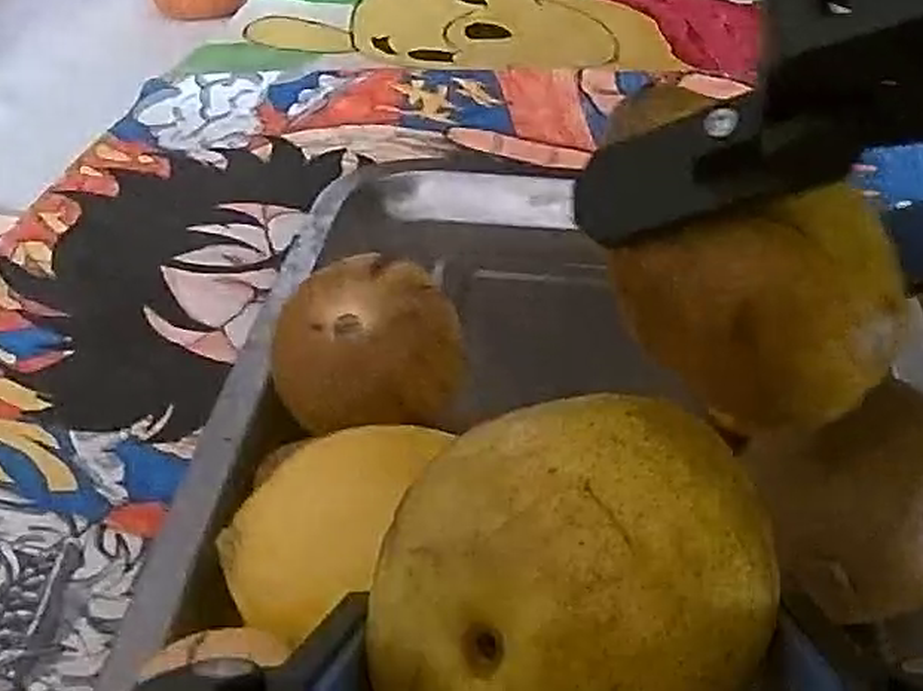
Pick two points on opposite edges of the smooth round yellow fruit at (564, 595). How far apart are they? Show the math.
True size ≈ 4.8 cm
Endpoints: (372, 595), (776, 595)
Apparent size = 776 − 372 = 404 px
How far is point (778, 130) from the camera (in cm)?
16.2
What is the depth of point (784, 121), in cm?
15.9
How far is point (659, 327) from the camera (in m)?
0.199
